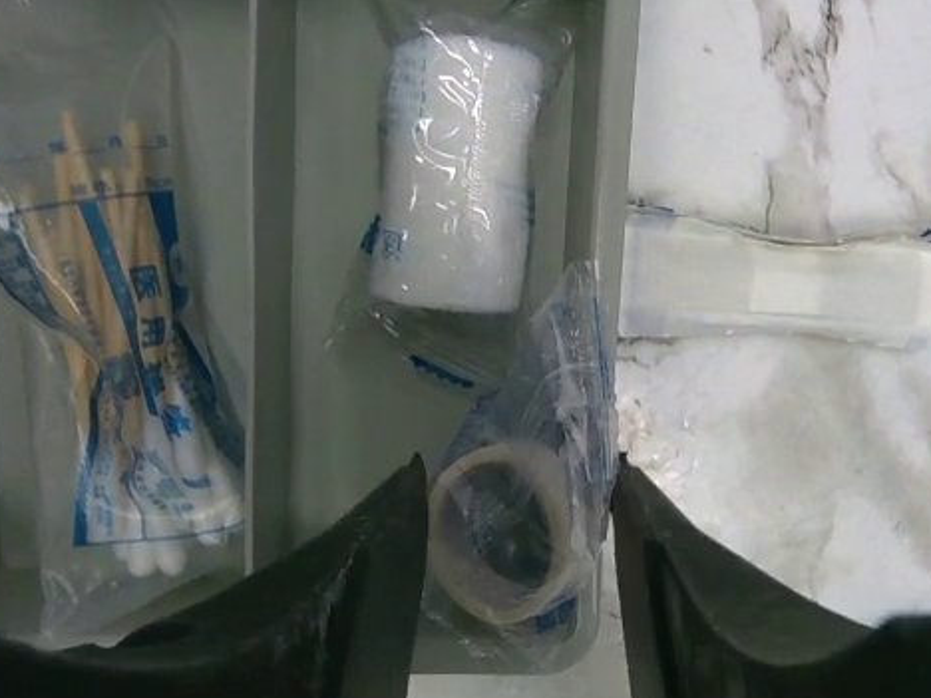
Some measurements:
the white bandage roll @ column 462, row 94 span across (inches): 1.1
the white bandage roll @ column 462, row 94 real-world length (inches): 2.1
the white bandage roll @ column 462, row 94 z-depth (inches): 5.9
